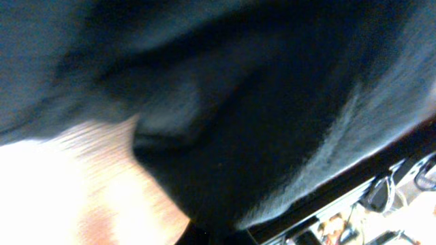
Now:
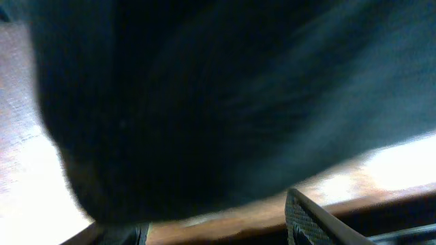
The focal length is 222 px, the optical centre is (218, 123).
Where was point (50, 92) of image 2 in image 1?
out of view
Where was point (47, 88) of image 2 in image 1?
out of view
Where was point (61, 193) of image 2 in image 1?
out of view
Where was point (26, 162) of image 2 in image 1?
out of view
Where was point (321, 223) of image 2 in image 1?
on the gripper
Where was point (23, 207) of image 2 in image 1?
out of view
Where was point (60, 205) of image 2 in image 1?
out of view
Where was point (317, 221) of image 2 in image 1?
on the gripper
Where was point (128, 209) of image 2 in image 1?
on the gripper
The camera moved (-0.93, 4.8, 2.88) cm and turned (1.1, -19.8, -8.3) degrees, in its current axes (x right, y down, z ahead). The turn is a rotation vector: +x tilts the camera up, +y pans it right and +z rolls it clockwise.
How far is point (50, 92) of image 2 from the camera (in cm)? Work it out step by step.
Match in image 1: out of view, so can't triangulate
Depth by eye: about 9.5 cm
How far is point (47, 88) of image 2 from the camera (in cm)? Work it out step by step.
Match in image 1: out of view, so can't triangulate
Depth by eye: about 9.4 cm
